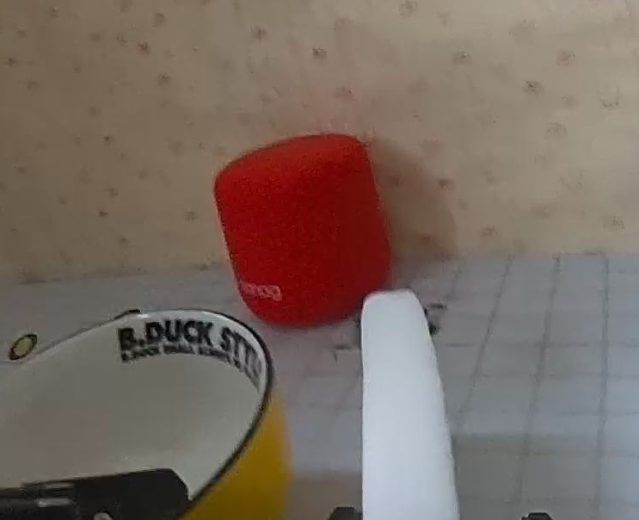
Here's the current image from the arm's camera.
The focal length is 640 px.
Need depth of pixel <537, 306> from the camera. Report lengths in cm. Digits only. 27.9
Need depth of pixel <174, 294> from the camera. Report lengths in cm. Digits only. 39.4
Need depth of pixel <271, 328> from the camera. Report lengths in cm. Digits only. 32.3
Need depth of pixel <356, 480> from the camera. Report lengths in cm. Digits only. 20.9
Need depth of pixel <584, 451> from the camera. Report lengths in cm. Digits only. 19.1
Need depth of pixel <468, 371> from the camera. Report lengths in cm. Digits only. 24.9
